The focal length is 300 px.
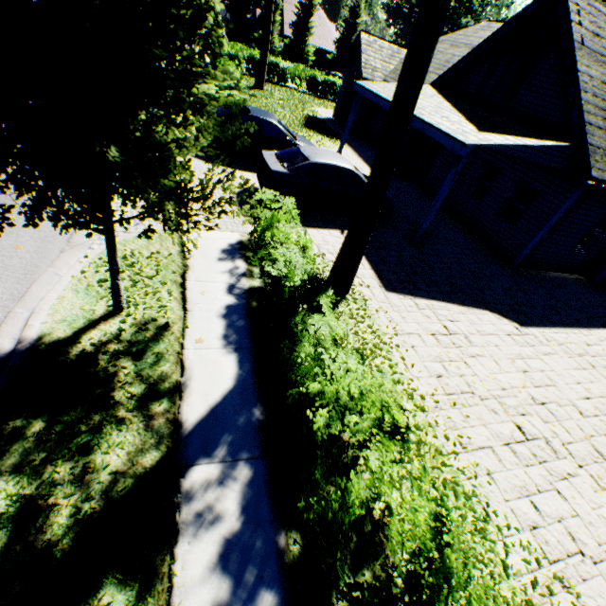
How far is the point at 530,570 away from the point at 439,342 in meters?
3.92

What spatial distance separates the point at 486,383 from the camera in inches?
248

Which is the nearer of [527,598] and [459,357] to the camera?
[527,598]

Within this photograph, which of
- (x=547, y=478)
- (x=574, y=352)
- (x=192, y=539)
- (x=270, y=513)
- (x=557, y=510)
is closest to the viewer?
(x=192, y=539)

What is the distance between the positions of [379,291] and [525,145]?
6.14 m

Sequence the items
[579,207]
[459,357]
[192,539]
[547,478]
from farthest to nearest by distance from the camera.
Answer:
[579,207] > [459,357] > [547,478] > [192,539]

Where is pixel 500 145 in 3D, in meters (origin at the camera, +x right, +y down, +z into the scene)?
(5.51, -4.40, 8.46)

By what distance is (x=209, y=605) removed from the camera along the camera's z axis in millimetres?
2850

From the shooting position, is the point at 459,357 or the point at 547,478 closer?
the point at 547,478

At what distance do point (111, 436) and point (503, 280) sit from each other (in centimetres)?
1153

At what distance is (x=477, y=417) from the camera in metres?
5.55

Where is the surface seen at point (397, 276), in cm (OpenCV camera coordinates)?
(266, -76, 855)

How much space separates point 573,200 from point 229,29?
4673 centimetres

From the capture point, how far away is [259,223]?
6797mm

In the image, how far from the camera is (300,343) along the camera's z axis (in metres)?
4.06

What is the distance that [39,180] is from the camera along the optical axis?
218cm

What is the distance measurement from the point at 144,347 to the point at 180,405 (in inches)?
45.6

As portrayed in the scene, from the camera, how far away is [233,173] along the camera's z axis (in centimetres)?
423

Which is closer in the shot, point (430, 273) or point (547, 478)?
point (547, 478)

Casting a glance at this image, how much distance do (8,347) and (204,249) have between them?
3.71m

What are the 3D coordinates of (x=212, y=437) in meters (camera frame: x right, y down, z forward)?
(-1.18, 1.76, 3.95)

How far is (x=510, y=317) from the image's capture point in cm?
859

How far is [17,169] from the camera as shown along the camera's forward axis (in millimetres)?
2377
